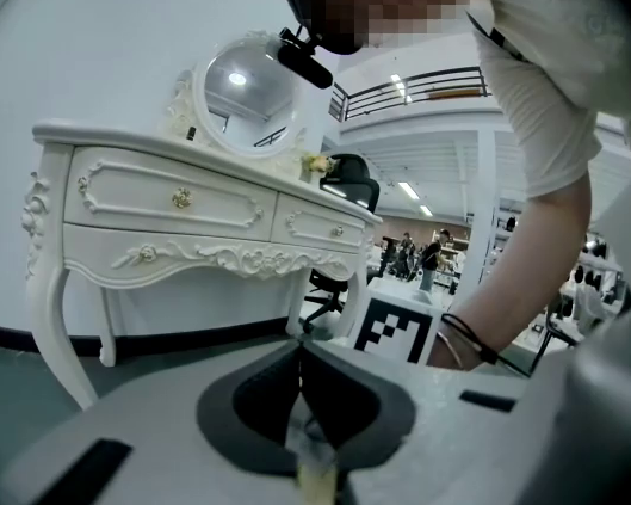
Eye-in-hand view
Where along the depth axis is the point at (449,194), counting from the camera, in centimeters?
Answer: The point at (449,194) sits about 414.6 cm away.
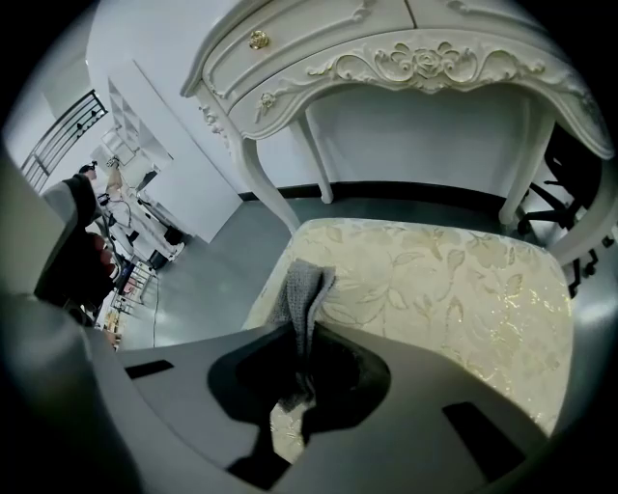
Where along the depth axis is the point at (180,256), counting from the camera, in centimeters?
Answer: The point at (180,256) sits about 153.1 cm away.
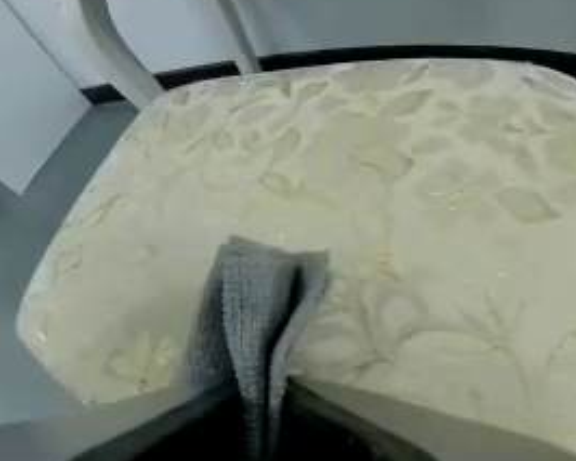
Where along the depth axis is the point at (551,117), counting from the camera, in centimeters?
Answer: The point at (551,117) sits about 12.9 cm away.
